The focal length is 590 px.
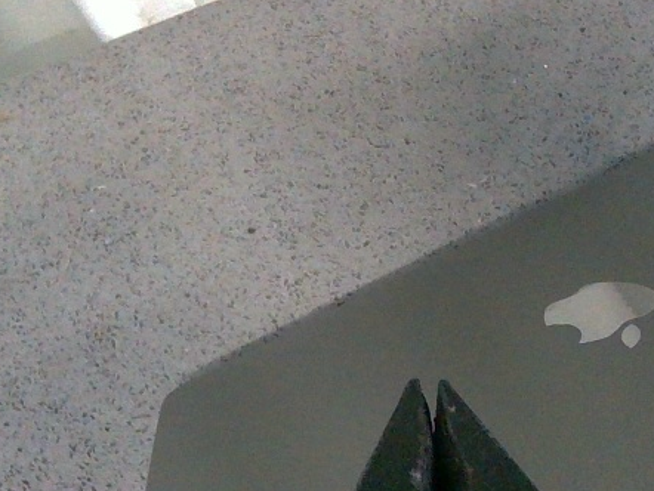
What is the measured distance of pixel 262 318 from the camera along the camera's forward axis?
10.97 inches

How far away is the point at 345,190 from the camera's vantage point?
0.306 meters

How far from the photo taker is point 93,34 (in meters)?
0.380

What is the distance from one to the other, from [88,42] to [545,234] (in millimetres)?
302

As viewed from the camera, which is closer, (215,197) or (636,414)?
(636,414)

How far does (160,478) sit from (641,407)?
0.201m

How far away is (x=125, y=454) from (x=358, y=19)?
27.1cm

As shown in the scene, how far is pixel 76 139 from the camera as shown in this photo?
344 millimetres

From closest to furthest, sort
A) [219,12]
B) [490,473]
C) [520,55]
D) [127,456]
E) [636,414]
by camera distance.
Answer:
[490,473] < [636,414] < [127,456] < [520,55] < [219,12]

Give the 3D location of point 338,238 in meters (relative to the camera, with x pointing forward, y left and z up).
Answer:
(0.293, -0.006, 0.003)

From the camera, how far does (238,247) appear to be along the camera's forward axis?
0.298 m

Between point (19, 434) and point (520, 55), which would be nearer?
point (19, 434)

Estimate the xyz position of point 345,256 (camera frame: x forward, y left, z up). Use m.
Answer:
(0.288, -0.009, -0.006)

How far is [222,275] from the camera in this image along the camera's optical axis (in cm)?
29.2

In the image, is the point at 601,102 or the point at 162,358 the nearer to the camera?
the point at 162,358

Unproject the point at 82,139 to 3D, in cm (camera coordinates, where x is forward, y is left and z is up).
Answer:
(34.3, 13.7, 5.9)

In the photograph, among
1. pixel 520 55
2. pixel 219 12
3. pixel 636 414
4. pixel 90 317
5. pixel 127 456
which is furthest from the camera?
pixel 219 12

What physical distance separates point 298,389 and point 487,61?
211mm

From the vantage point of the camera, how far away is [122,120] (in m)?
0.347

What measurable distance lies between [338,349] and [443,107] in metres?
0.148

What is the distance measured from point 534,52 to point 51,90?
0.283m

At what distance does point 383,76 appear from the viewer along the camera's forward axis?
1.107 ft

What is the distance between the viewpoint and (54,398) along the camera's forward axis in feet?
0.893
